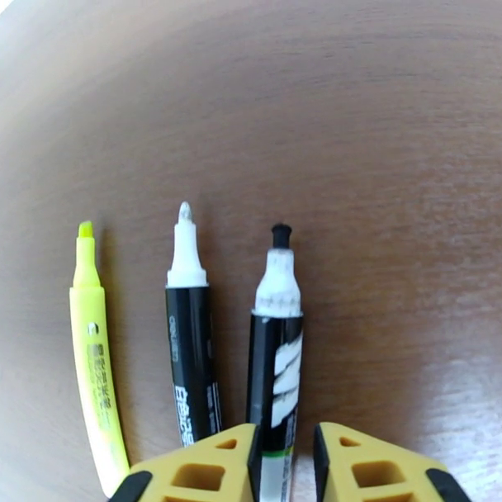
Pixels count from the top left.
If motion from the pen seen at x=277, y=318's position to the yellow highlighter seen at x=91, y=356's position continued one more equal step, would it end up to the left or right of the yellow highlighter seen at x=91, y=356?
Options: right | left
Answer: left
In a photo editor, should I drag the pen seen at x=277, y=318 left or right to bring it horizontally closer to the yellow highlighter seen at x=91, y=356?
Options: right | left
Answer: left
